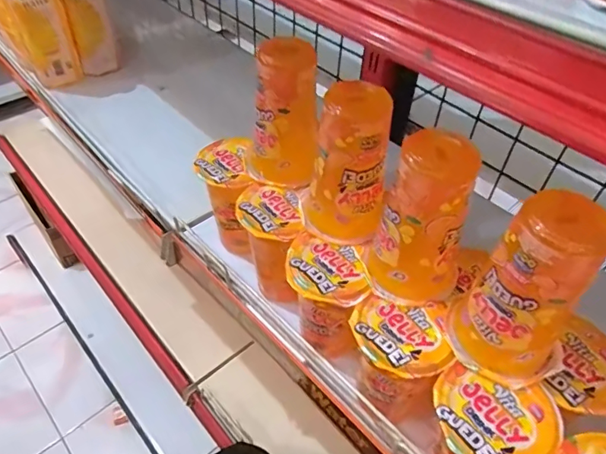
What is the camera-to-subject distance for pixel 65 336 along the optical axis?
4.129 ft

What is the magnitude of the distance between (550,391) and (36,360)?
4.281ft

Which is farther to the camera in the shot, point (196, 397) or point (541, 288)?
point (196, 397)

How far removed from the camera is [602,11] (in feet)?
0.656

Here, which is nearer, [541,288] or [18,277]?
[541,288]

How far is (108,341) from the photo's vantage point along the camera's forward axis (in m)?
1.136

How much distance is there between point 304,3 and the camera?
0.263m

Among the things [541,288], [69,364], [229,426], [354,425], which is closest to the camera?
[541,288]

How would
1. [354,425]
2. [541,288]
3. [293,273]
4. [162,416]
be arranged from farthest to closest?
[162,416], [354,425], [293,273], [541,288]

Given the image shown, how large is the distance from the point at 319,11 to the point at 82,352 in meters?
1.227

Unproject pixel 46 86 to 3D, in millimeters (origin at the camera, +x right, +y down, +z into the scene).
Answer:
(-374, -205, 675)

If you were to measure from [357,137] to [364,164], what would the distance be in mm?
22

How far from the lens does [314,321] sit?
0.364 m

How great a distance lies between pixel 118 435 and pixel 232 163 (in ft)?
3.188

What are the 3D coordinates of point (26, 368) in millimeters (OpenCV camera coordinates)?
(-727, 374, 1219)

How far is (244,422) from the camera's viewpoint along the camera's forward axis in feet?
2.319

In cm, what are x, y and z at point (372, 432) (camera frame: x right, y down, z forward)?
(5.5, 16.1, 36.1)

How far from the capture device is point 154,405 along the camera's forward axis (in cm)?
105.7

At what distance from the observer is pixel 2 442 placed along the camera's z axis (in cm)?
109.0

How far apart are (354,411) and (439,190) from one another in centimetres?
20.5

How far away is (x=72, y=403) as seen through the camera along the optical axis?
114.7cm

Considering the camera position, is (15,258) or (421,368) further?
(15,258)

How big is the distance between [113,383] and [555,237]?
3.624 feet
